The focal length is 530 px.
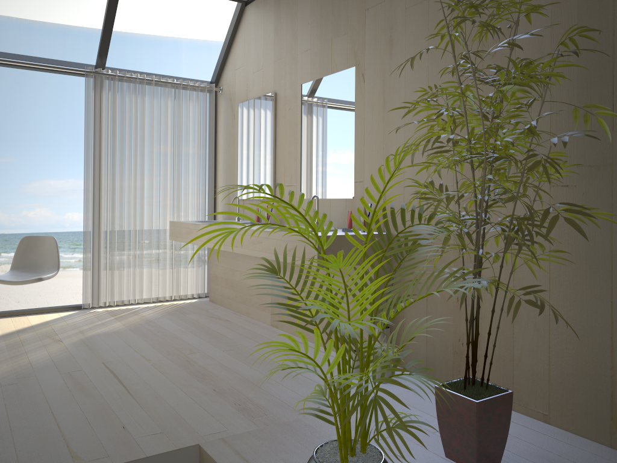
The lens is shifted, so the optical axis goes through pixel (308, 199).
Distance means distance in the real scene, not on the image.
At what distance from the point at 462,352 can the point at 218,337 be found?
1.75 m

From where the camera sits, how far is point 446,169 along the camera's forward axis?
282 centimetres

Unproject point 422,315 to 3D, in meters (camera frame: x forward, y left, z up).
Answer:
(2.96, -0.63, -0.64)

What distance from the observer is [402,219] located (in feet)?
5.62

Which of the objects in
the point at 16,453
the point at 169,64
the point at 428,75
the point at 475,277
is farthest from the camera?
the point at 169,64

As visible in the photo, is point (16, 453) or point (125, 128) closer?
point (16, 453)

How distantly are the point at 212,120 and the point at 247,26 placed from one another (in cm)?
96

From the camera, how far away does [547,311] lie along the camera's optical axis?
233cm

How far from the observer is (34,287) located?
44.5 feet

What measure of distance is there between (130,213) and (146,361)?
6.25 feet

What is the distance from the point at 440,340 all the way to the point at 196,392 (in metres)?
1.29

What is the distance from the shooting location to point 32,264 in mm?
4173

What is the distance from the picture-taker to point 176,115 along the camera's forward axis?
16.6 ft

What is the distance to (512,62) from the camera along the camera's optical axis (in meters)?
1.64

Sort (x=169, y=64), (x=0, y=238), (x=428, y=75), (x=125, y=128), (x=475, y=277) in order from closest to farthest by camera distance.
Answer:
(x=475, y=277)
(x=428, y=75)
(x=125, y=128)
(x=0, y=238)
(x=169, y=64)

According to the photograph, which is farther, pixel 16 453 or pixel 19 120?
pixel 19 120

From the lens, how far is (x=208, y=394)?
8.65 ft

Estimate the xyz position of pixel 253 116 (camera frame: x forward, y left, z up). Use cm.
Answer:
(462, 48, 72)

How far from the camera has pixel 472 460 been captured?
189 cm

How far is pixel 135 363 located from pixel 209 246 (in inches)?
45.9

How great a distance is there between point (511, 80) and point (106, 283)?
3.97 meters

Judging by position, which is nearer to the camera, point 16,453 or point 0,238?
point 16,453

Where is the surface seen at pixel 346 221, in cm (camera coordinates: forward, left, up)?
(340, -24, -14)
